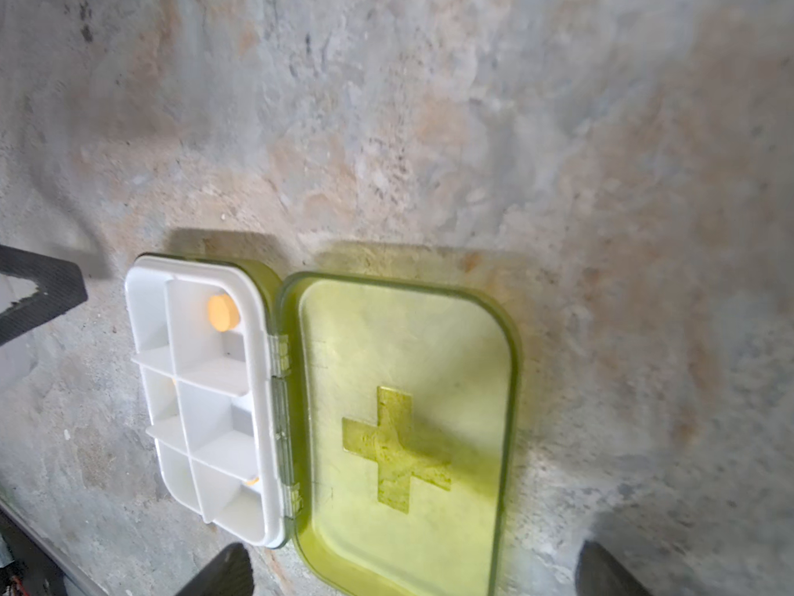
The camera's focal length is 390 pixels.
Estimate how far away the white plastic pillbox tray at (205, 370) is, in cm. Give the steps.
Physical size ≈ 9.6 cm
Opposite edges: (191, 262), (220, 526)
Size in the image = √((220 - 191)² + (526 - 262)²) = 266 px
Distance from the camera = focal length · physical size / size in the image = 390 · 9.6 / 266 = 14.1 cm
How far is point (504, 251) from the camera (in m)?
0.089
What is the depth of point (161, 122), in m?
0.133
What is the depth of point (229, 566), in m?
0.083
